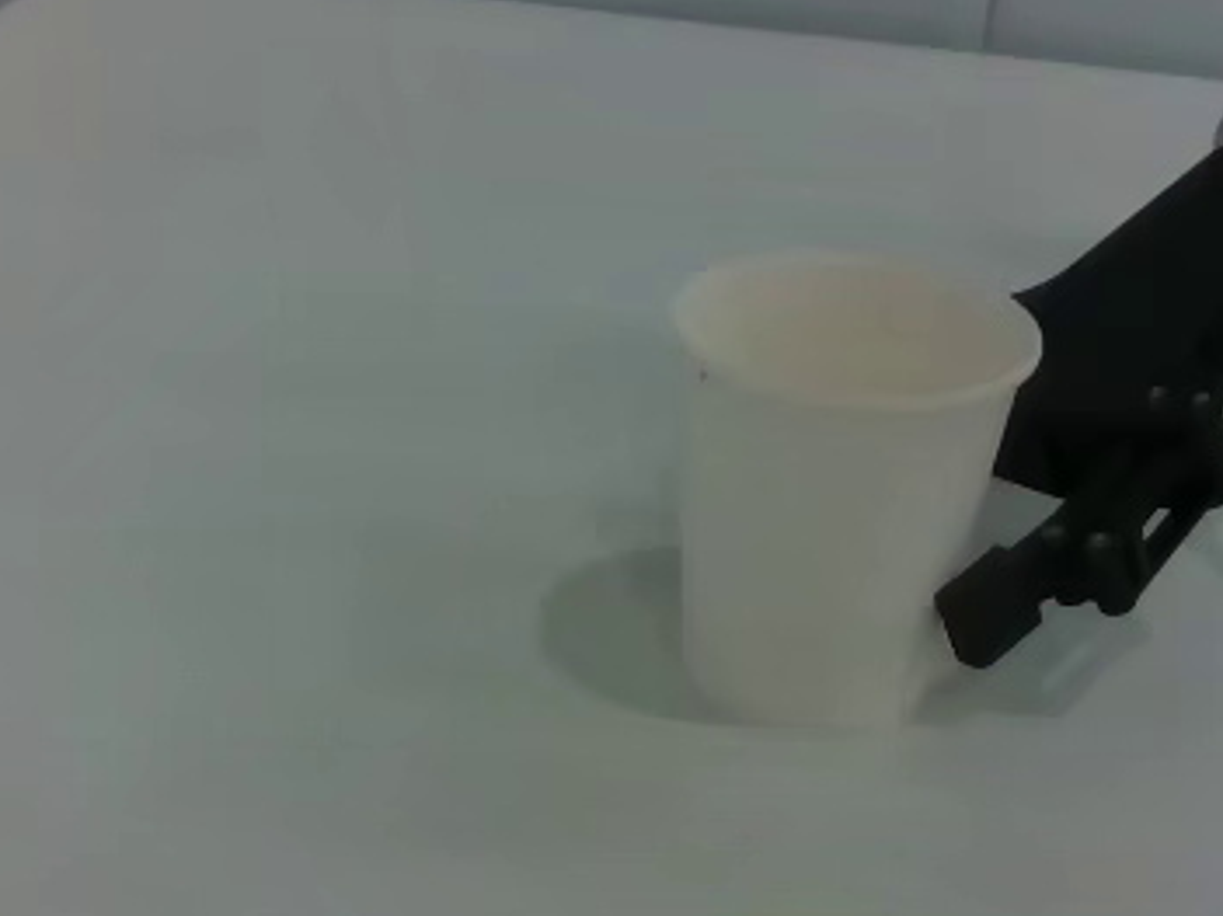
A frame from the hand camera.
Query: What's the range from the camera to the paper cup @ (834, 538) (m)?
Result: About 0.408 metres.
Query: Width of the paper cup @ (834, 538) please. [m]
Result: 0.059 metres
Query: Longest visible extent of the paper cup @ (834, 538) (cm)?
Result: Maybe 9.8 centimetres.
